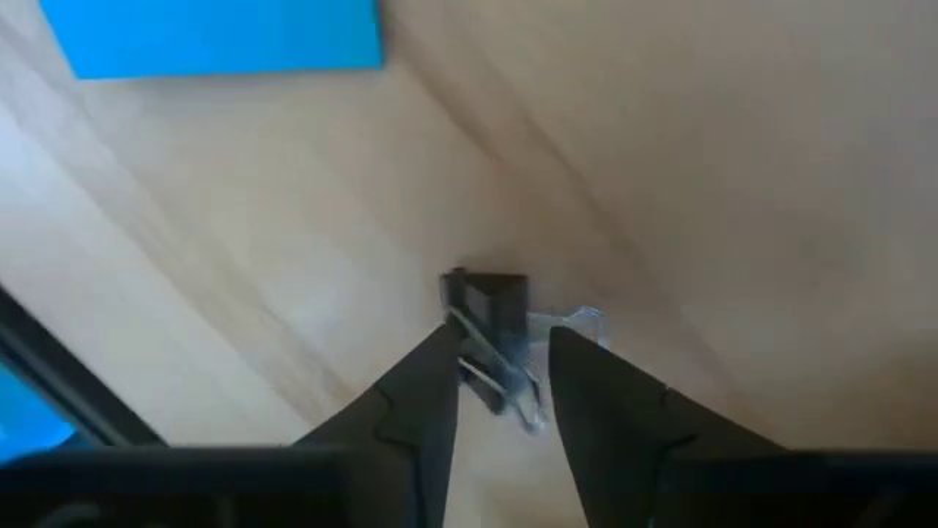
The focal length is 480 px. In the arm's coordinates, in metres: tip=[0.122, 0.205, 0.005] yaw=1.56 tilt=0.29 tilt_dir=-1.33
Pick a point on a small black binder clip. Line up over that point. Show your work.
Small black binder clip: at (488, 317)
Where the gripper would land: (519, 330)
Gap right in the image ≈ -0.007 m
Gap up in the image ≈ 0.004 m
Image right, in the arm's axes = (cos(yaw), sin(yaw)) = (cos(1.56), sin(1.56)) = (0.011, 1.000)
Image up, in the arm's axes = (-sin(yaw), cos(yaw)) = (-1.000, 0.011)
Move = gap right × image right + gap up × image up = -0.007 × (0.011, 1.000) + 0.004 × (-1.000, 0.011) = (-0.004, -0.007) m
Goal = tip + move = (0.122, 0.205) + (-0.004, -0.007) = (0.118, 0.198) m
Distance to move = √((-0.004)² + (-0.007)²) = 0.008 m
Already lined up (within 0.02 m)? 0.008 < 0.02, so yes
